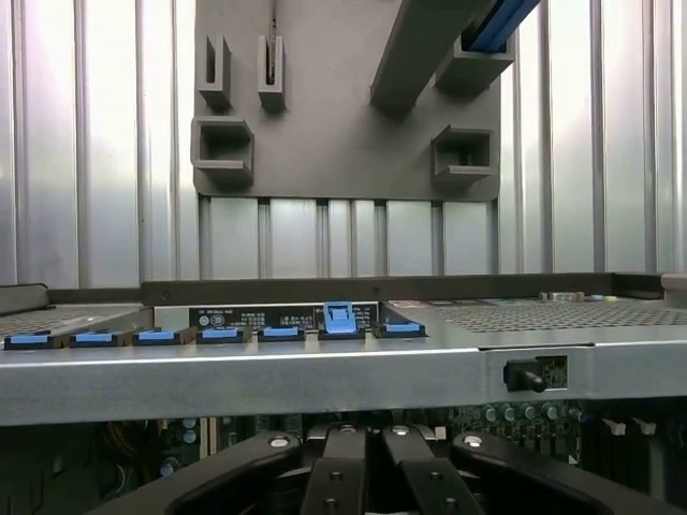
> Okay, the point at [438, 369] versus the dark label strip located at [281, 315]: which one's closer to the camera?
point at [438, 369]
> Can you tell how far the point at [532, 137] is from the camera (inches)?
11.8
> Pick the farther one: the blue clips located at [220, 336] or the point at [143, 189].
point at [143, 189]
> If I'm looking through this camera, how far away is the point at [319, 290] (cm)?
27.2
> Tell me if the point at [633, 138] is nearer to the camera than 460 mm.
yes
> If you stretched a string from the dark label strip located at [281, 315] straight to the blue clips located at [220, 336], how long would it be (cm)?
13.1
